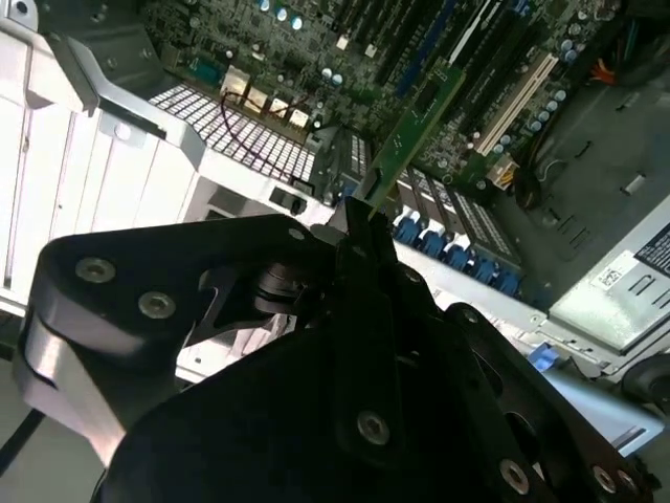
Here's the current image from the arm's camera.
How much more depth does the stick at column 419, row 119 have than the spot at pixel column 218, row 396? Tell me briefly. Roughly 9.6cm.
The spot at pixel column 75, row 173 vs the spot at pixel column 240, row 80: how much deeper into the scene is the first? Tell me briefly. Around 9.9cm deeper.
So how far is the stick at column 419, row 119 from the spot at pixel column 75, row 173? Answer in a sentence. I get 37.8cm.
From where this photo was taken, how far away is the spot at pixel column 295, row 242? Tell me briefly. About 11.2cm from the camera.
Find the distance between the spot at pixel column 85, row 63 and the camera. Answer in a sentence. The depth is 20.6cm.
